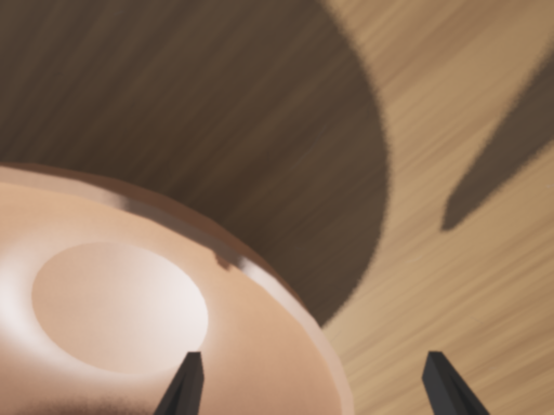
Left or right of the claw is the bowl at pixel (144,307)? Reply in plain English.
Horizontally, the bowl at pixel (144,307) is offset from the gripper to the left.

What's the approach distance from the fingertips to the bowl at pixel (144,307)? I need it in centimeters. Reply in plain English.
Only counting the approach direction, the bowl at pixel (144,307) is forward of the fingertip plane by 3.1 centimeters.

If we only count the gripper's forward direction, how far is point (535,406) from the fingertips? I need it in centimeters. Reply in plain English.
Moving straight along its axis, the tool tip reaches the level of point (535,406) after 3.4 centimeters.

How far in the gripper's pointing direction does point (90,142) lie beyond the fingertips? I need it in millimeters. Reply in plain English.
Only counting the approach direction, point (90,142) is forward of the fingertip plane by 36 millimeters.

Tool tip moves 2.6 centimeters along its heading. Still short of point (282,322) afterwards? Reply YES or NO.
NO

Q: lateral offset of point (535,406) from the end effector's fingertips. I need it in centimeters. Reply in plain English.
The off-center distance of point (535,406) from the gripper centerline is 10.4 centimeters right.

